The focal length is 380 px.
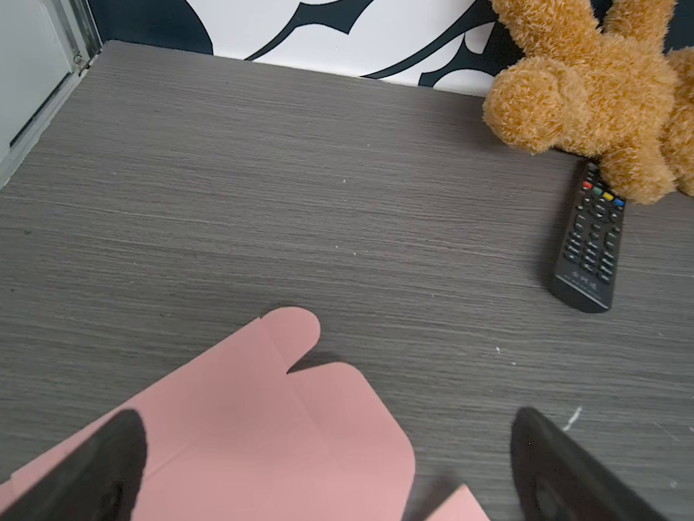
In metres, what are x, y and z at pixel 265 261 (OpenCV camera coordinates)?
(-0.063, 0.000, 0.292)

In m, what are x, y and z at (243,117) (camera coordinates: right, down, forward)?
(-0.105, -0.137, 0.370)

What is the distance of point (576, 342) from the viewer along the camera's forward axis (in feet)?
0.987

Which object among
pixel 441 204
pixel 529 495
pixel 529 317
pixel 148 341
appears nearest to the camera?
pixel 529 495

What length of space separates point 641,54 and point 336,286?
1.172 ft

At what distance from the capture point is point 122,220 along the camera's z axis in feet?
0.947

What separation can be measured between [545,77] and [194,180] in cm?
29.4

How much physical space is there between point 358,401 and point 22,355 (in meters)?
0.209

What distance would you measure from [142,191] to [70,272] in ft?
0.265

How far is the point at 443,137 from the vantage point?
0.399 m

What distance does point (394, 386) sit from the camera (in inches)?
10.32

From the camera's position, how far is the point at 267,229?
30.8 cm

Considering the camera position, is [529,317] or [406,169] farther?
[406,169]

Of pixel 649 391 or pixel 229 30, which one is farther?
pixel 229 30

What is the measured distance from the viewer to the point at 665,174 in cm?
34.1

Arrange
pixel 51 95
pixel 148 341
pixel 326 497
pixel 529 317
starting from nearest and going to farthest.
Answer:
1. pixel 326 497
2. pixel 148 341
3. pixel 529 317
4. pixel 51 95

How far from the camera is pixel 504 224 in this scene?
1.146 feet

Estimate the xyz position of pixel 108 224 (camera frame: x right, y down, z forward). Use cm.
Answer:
(-18.7, -2.7, 28.5)

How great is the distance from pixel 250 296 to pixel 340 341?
0.071 metres

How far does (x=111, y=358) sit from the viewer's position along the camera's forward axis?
9.39 inches

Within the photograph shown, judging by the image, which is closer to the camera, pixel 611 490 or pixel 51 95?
pixel 611 490

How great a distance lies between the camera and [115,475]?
3.43 inches

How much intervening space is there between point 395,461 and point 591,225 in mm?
251
